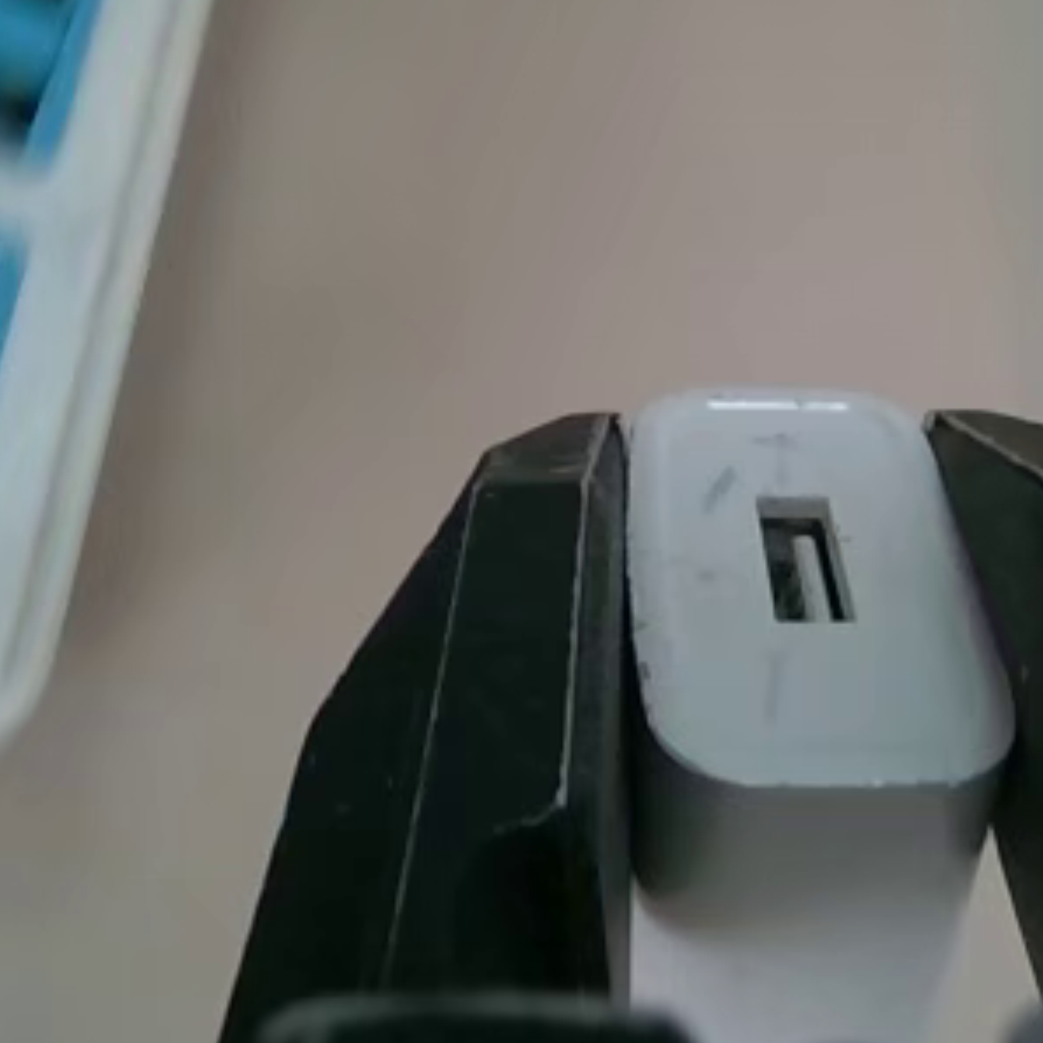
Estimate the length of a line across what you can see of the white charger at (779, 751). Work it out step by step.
Actual span ~ 2.0 cm
Edge pixels: (640, 753), (1007, 750)
Apparent span = sqrt((1007 - 640)**2 + (753 - 750)**2) = 367 px
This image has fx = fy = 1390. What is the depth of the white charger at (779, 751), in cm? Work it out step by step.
Depth = focal length * actual span / apparent span = 1390 * 2.0 / 367 = 7.6 cm
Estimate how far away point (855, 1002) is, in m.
0.09
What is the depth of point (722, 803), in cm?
7.4
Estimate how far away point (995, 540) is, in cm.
8.2
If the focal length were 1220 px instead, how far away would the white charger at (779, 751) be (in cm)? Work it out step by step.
Depth = focal length * actual span / apparent span = 1220 * 2.0 / 367 = 6.6 cm
